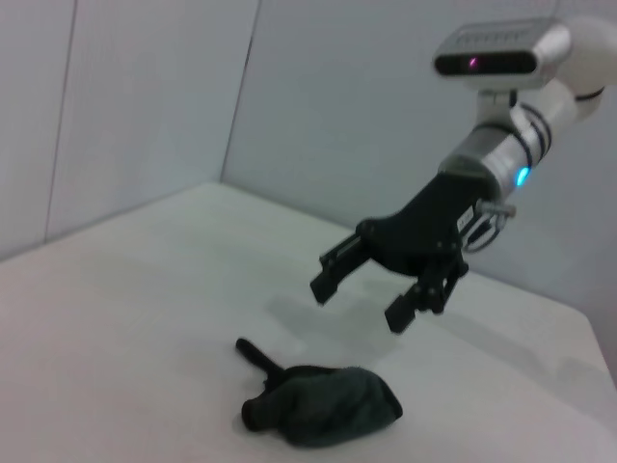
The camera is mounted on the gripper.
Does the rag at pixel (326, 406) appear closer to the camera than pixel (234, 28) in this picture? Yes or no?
yes
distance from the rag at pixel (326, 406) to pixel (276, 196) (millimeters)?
540
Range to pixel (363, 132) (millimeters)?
857
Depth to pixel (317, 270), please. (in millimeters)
713
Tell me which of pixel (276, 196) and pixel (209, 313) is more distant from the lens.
pixel (276, 196)
